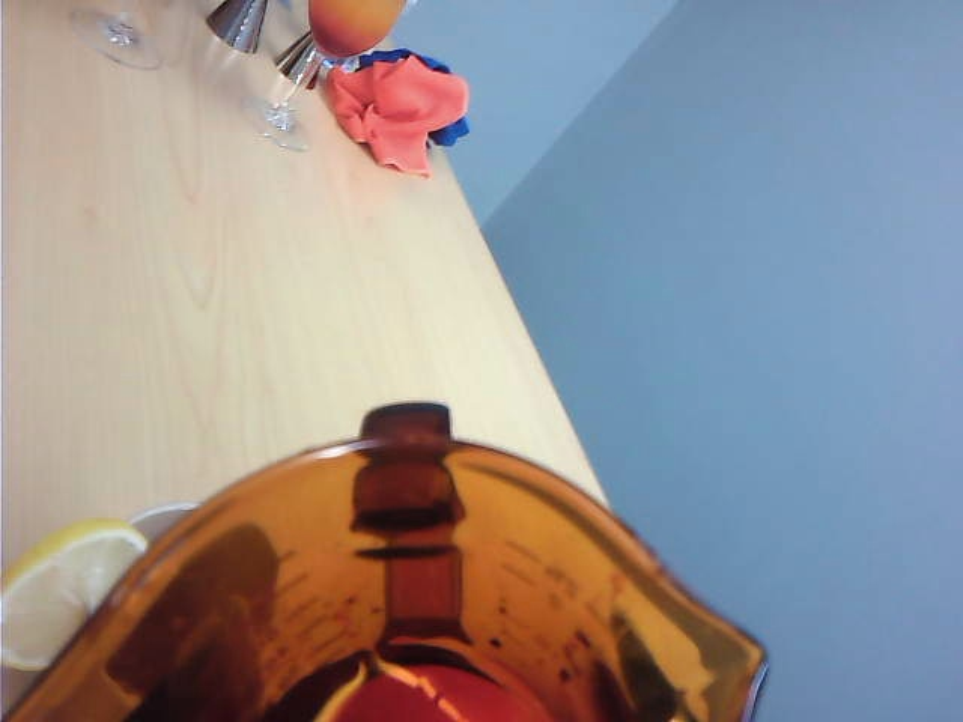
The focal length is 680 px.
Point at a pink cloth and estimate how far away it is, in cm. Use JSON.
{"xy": [388, 104], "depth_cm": 80.3}
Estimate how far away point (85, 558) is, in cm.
22.1
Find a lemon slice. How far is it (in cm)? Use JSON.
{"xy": [62, 579], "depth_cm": 21.7}
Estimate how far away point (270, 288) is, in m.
0.53
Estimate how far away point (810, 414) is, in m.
1.59
